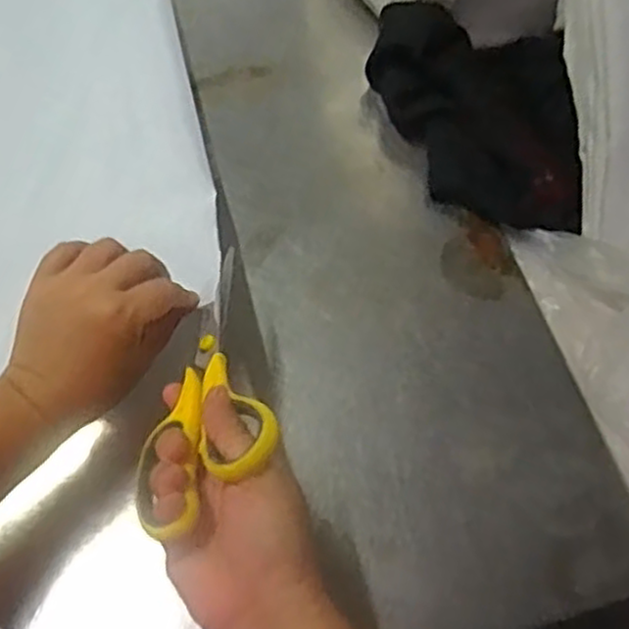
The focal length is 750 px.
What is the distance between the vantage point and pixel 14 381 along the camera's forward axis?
16.26 inches

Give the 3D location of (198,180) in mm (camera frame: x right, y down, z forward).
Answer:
(-90, -104, 572)

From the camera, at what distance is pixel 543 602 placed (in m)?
0.495

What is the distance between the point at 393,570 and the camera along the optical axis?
1.620 feet

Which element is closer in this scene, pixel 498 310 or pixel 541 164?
pixel 498 310

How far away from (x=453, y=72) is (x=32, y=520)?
488 mm

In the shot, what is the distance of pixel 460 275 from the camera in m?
0.594

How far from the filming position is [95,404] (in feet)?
1.386

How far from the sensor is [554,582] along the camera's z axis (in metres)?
0.499

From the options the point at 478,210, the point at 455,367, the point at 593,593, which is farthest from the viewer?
the point at 478,210

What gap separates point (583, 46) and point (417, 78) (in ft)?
0.456

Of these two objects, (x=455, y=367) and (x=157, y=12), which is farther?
(x=157, y=12)

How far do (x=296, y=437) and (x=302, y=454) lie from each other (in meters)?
0.012

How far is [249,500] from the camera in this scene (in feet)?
1.157

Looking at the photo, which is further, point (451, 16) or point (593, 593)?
point (451, 16)

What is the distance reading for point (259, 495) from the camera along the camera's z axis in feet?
1.156

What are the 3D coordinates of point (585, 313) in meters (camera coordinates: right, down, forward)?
(0.213, -0.002, 0.604)

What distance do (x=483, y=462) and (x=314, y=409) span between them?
0.395 ft

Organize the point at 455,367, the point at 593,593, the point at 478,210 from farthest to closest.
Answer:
the point at 478,210 > the point at 455,367 > the point at 593,593

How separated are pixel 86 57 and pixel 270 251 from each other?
251mm

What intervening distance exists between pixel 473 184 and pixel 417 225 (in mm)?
61

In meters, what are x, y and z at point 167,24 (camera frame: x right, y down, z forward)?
(-0.134, -0.264, 0.658)

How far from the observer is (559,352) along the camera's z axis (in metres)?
0.568
